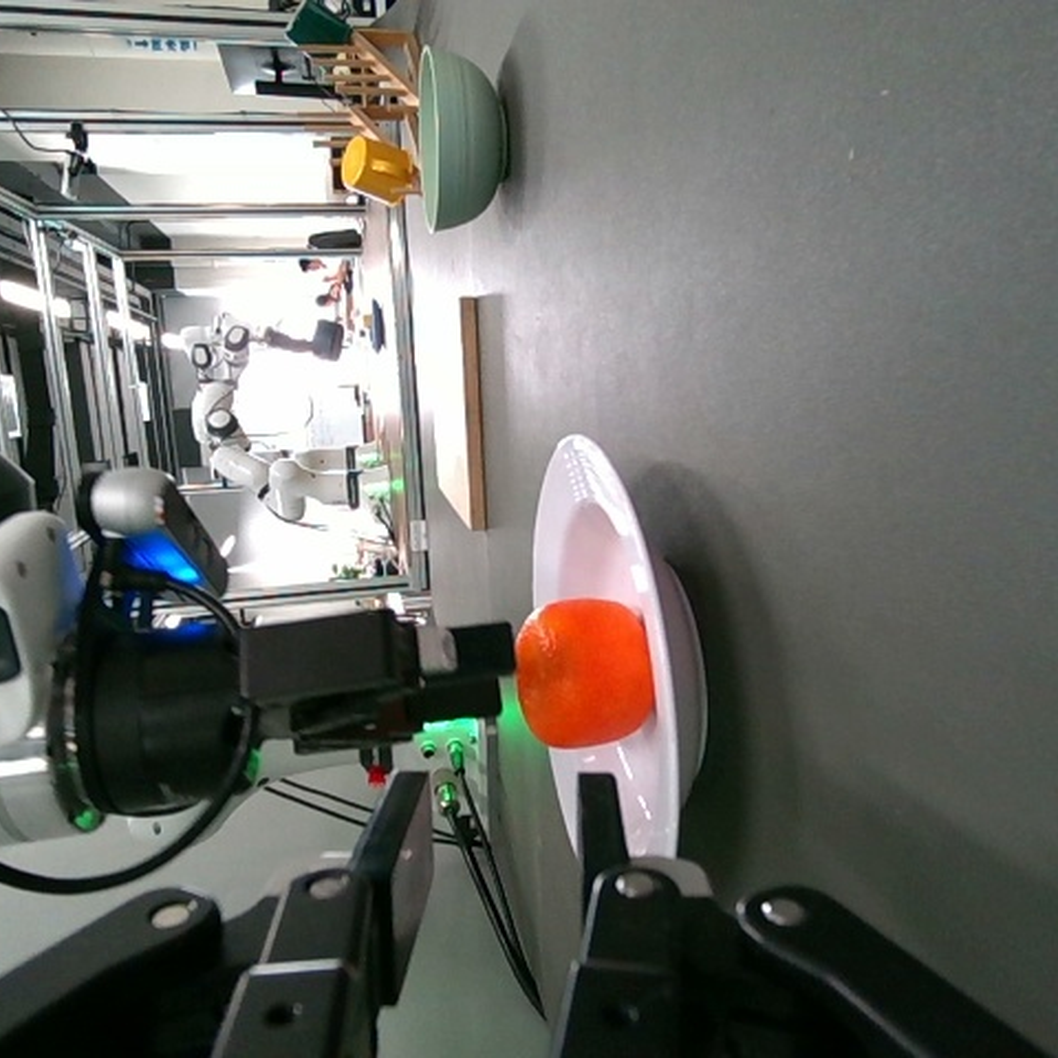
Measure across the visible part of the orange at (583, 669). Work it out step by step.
True size ≈ 6.3 cm
Endpoints: (572, 600), (596, 745)
Size in pixels = √((596 - 572)² + (745 - 600)²) = 147 px
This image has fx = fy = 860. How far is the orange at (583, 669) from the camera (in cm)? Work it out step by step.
Depth = focal length × true size / size in pixels = 860 × 6.3 / 147 = 36.9 cm
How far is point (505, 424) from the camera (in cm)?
72.6
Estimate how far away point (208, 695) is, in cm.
34.9
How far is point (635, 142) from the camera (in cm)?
37.2
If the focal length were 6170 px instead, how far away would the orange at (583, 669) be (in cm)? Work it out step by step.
Depth = focal length × true size / size in pixels = 6170 × 6.3 / 147 = 264.4 cm
